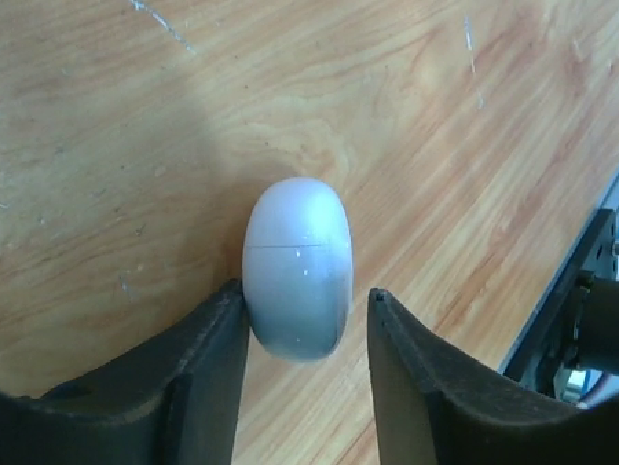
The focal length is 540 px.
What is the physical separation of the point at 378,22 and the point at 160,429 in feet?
0.53

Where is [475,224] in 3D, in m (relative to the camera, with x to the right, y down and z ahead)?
(0.080, -0.004, 0.260)

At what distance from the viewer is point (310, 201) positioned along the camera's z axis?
0.13 metres

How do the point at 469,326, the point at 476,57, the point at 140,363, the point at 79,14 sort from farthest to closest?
the point at 469,326
the point at 476,57
the point at 79,14
the point at 140,363

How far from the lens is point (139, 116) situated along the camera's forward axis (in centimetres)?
12.4

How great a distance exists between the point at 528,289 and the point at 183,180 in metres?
0.26

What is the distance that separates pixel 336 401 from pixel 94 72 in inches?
5.34

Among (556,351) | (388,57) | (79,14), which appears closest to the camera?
(79,14)

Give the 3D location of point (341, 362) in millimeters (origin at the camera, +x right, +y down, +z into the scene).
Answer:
(12, 47, 194)

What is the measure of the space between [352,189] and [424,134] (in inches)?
1.99

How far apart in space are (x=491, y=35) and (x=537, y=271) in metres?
0.15

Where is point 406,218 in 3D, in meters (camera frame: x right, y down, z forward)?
(0.038, -0.006, 0.214)

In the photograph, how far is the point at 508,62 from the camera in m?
0.27

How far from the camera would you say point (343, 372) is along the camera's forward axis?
19.4cm

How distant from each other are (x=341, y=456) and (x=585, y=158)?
0.29m

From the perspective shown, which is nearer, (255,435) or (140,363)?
(140,363)

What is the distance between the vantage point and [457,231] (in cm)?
24.8

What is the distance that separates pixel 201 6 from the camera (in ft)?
0.44

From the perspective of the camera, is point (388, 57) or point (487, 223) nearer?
point (388, 57)

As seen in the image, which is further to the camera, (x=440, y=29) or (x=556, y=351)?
(x=556, y=351)

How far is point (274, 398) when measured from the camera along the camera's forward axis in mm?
169

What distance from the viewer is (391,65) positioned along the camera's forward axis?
0.20m

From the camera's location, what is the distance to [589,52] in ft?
1.18
